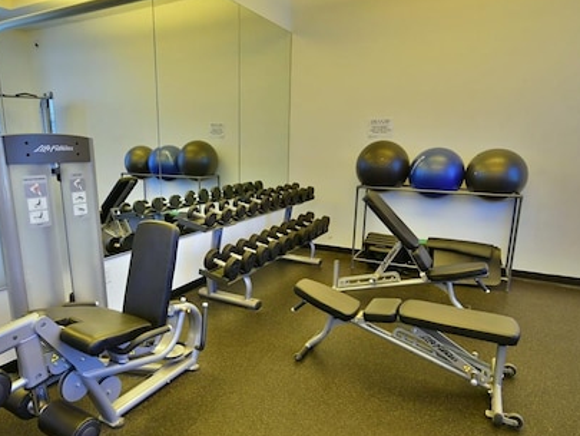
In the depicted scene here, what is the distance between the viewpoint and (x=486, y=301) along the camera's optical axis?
3.34 meters

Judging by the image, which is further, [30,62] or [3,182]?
[30,62]

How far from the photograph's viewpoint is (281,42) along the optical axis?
453 cm

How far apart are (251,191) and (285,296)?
1.23 m

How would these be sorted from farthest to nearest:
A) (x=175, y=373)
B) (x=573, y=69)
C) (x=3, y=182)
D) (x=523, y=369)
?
1. (x=573, y=69)
2. (x=523, y=369)
3. (x=175, y=373)
4. (x=3, y=182)

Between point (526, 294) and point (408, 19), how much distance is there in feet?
8.69

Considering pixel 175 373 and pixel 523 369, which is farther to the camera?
pixel 523 369

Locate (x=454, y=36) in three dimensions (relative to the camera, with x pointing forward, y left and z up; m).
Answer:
(3.89, -1.45, 1.61)

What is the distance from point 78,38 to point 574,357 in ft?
11.8

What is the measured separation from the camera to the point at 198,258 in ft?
11.2

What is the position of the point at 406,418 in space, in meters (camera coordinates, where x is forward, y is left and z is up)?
(1.87, -0.51, -0.89)

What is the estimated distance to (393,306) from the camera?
7.29 ft

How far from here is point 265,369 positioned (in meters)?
2.20

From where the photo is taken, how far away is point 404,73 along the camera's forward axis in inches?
162

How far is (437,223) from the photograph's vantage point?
4203 mm

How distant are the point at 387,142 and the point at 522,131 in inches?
43.6

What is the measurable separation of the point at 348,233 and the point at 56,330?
348 centimetres

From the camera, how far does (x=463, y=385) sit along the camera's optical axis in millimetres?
2150

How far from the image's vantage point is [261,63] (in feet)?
14.4

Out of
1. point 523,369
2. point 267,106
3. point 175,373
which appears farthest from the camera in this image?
point 267,106

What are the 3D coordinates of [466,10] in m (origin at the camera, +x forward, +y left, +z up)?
(3.82, -1.52, 1.80)

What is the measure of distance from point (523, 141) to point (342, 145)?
5.31 feet

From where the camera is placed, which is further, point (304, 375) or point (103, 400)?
point (304, 375)
